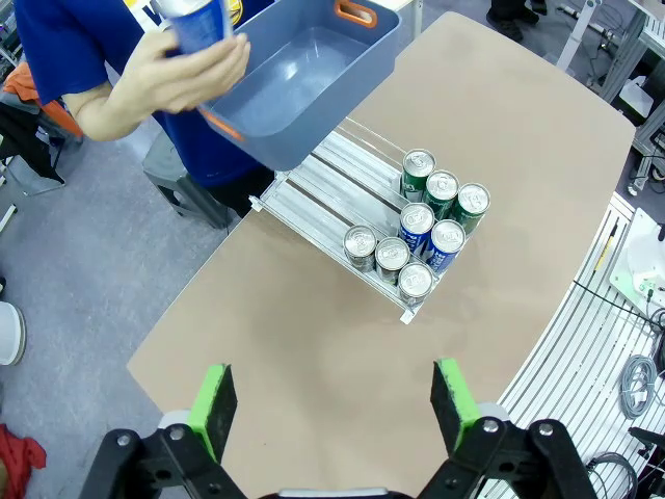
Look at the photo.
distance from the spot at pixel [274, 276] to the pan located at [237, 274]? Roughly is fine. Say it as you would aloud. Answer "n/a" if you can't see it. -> n/a
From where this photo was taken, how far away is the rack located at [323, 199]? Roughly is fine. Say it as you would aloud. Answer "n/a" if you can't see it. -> twenty-eight inches
